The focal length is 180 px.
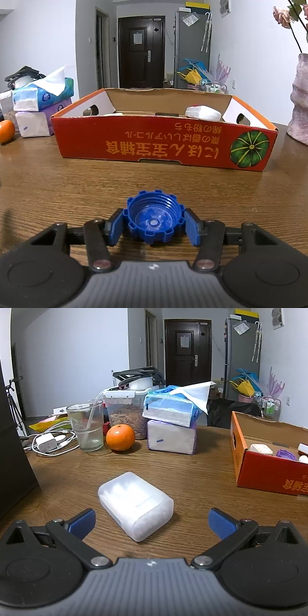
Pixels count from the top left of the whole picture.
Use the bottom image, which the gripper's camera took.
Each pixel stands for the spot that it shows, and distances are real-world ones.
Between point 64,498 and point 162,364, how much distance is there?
14.518ft

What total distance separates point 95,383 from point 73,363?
1.920ft

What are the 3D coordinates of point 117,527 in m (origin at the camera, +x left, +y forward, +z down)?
(0.047, 0.218, 0.086)

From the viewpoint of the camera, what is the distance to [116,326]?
1989mm

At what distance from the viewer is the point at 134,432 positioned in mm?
427

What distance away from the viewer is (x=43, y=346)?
2327 millimetres

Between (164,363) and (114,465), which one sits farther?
(164,363)

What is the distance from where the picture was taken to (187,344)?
143.75 inches

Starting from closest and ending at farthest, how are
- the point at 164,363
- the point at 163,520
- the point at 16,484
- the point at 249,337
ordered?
the point at 163,520, the point at 16,484, the point at 249,337, the point at 164,363

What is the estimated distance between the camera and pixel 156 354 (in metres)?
3.39

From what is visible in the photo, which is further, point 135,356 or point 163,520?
point 135,356

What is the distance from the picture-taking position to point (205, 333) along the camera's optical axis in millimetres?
3370

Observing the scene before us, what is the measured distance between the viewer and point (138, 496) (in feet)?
0.69

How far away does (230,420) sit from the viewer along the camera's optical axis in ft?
4.43

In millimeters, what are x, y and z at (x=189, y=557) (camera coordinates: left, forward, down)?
(-40, 179, 108)

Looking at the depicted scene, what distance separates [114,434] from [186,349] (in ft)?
14.53

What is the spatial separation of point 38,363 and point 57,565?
153.15 inches
